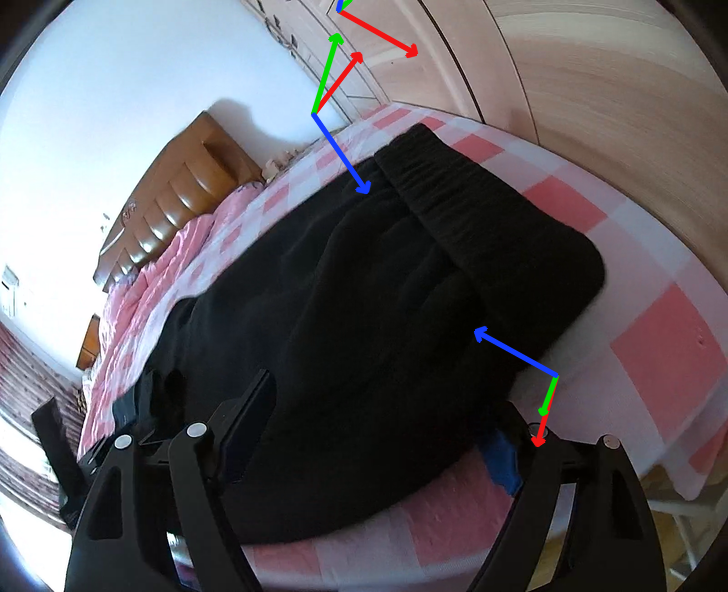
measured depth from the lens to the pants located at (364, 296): 0.155 m
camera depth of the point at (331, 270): 0.168 m
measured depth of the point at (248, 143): 1.489 m
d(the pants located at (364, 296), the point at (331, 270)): 0.029 m
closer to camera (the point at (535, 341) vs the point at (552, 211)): the point at (535, 341)
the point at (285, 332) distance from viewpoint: 0.186 m
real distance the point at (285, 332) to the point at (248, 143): 1.816 m
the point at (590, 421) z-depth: 0.075 m
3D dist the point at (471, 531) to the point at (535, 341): 0.083 m
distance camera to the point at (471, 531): 0.077 m
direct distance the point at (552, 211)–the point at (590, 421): 0.122 m
